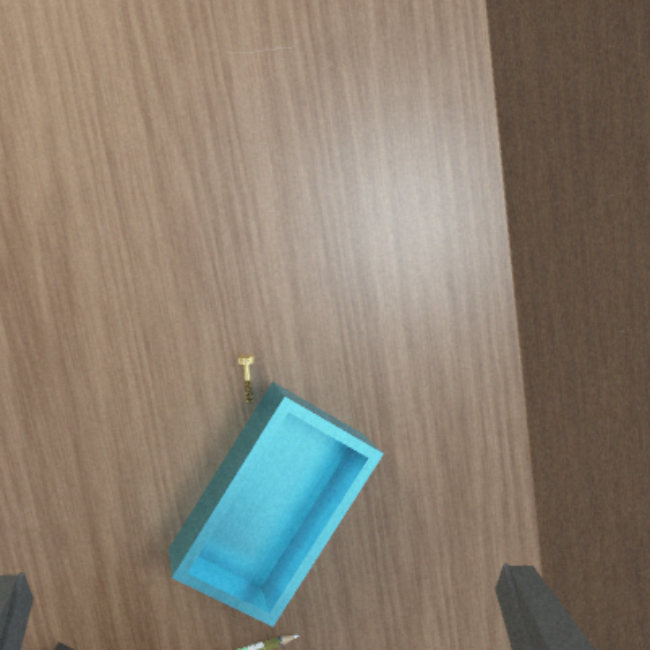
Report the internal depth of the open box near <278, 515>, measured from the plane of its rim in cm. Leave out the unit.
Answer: 3
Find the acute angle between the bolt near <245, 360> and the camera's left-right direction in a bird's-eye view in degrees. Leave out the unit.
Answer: 87
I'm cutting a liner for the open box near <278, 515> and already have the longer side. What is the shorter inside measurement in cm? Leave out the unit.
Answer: 6
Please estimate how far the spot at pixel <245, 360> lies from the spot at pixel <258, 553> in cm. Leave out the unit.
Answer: 13
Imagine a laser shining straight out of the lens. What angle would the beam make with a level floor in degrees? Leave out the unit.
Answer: 73
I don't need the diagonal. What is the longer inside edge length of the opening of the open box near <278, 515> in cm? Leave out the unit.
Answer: 11
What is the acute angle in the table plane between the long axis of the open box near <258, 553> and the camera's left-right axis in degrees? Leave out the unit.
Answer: 57
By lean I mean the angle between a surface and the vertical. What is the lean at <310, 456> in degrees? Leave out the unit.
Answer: 90
